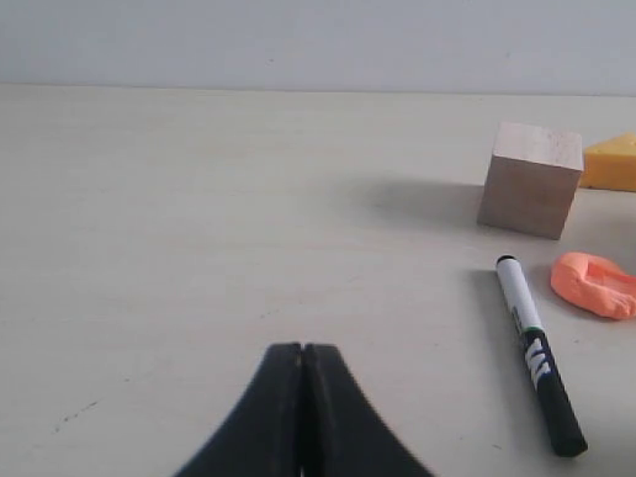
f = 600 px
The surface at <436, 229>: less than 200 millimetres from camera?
No.
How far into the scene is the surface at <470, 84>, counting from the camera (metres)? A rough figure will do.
0.67 metres.
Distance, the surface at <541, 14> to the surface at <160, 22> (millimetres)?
388 millimetres.
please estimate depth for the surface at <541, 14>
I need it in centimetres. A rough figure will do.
63 centimetres.
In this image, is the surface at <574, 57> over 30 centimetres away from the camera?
Yes.
